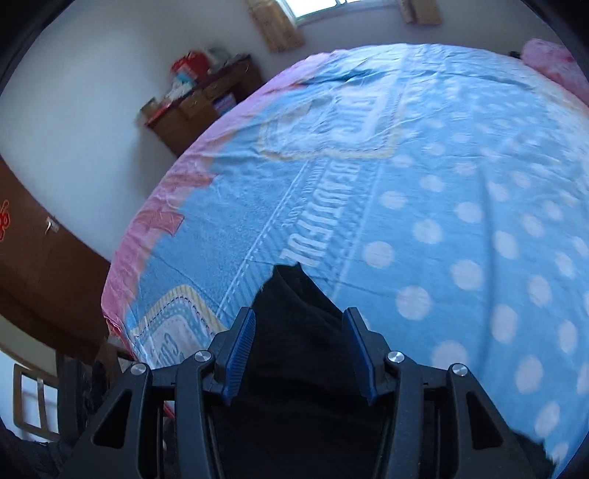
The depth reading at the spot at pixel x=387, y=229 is 217 millimetres.
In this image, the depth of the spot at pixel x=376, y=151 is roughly 287 millimetres.
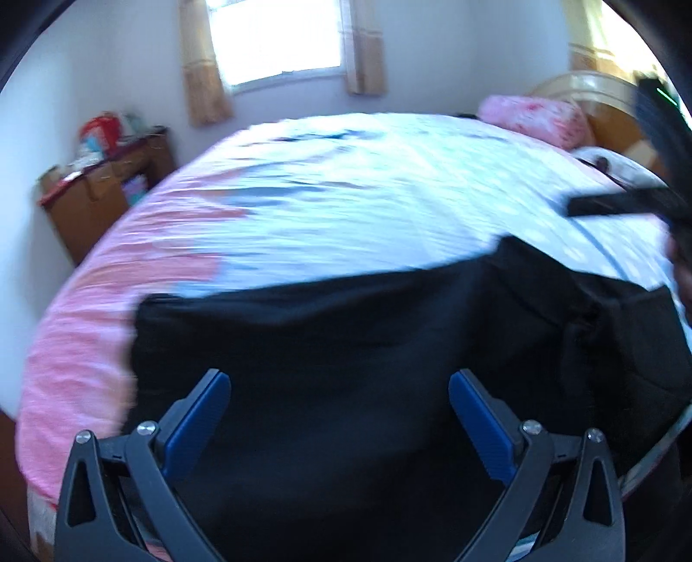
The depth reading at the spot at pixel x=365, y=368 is 135 millimetres.
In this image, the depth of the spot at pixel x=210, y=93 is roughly 1451 millimetres.
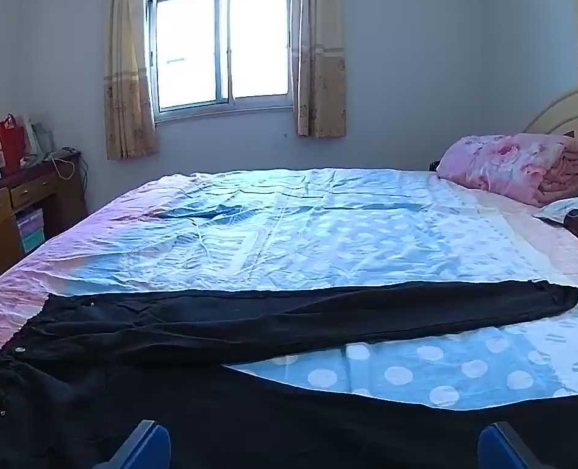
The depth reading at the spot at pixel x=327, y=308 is 491 millimetres.
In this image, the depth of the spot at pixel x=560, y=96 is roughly 1289 millimetres.
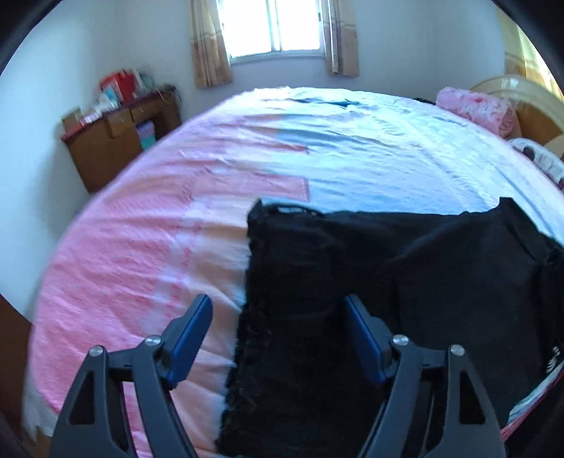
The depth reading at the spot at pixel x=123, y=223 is 191 millimetres.
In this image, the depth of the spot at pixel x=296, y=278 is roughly 110 millimetres.
